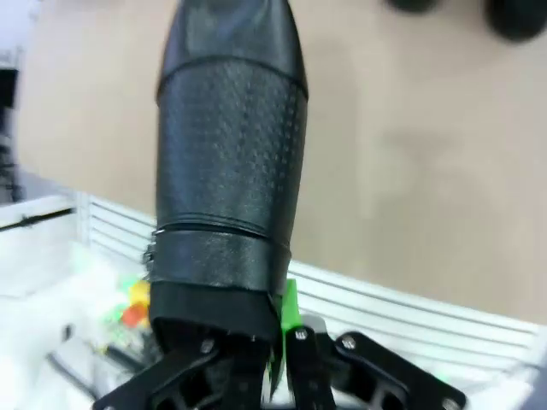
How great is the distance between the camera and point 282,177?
0.12 metres

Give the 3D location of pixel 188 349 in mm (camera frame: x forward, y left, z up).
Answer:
(92, 28, -45)

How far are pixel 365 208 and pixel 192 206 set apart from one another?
0.24 m

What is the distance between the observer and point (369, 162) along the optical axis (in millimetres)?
303

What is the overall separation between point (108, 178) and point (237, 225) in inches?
15.16

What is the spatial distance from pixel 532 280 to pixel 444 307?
186 mm

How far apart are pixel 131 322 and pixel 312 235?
0.40 metres

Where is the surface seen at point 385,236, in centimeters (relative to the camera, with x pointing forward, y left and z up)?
(31.2, -11.7, -2.6)

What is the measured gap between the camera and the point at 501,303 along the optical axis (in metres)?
0.28

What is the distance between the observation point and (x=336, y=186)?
318 mm

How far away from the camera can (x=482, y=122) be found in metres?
0.26

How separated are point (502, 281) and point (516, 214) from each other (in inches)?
3.06

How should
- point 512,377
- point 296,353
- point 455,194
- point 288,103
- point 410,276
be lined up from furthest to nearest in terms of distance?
point 512,377 → point 410,276 → point 455,194 → point 288,103 → point 296,353

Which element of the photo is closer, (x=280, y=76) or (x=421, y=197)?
(x=280, y=76)

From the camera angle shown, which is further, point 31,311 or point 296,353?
point 31,311

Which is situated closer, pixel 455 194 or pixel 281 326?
pixel 281 326

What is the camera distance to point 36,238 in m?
0.71

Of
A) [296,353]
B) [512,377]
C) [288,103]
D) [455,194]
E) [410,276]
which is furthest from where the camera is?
[512,377]

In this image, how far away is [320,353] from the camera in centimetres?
9.8

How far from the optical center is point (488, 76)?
0.24 meters

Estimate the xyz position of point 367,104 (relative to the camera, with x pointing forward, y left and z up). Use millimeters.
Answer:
(292, -95, 108)

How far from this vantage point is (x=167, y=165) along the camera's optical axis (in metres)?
0.11

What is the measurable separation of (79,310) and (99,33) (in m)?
0.51
